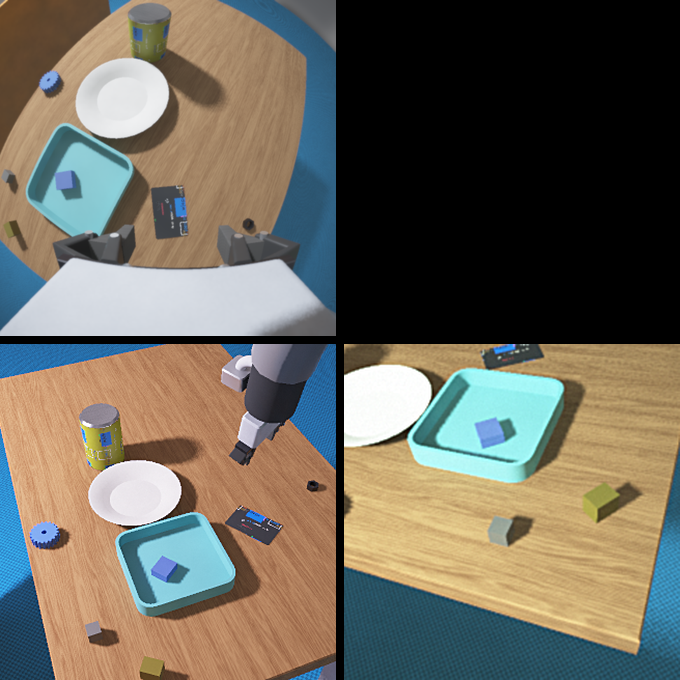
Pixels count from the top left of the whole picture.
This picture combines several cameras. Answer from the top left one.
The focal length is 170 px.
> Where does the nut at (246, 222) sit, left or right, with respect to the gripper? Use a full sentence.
From the hand's current position, the nut at (246, 222) is to the right.
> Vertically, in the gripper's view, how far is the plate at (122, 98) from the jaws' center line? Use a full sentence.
In the end effector frame, the vertical misalignment between the approach axis and the plate at (122, 98) is 6.1 inches up.
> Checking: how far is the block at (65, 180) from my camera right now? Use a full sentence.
The block at (65, 180) sits 9.5 inches from the camera.
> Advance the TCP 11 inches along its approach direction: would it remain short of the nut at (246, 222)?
no
